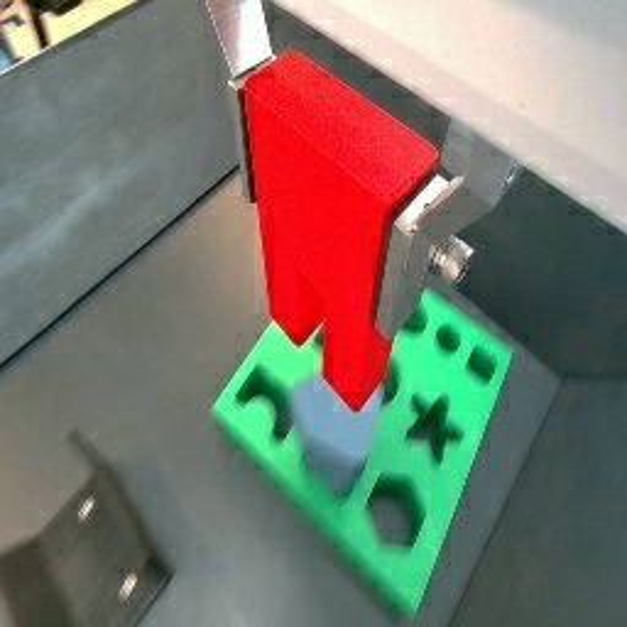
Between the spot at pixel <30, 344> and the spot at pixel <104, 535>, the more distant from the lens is the spot at pixel <30, 344>.
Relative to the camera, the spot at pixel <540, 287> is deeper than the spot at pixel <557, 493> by 0.060 metres.
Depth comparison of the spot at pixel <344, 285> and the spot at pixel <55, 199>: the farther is the spot at pixel <55, 199>.
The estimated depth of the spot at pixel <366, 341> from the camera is 0.147 metres.
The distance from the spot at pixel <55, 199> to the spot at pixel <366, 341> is 0.490 metres.
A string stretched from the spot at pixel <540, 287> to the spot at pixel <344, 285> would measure 0.378 metres.
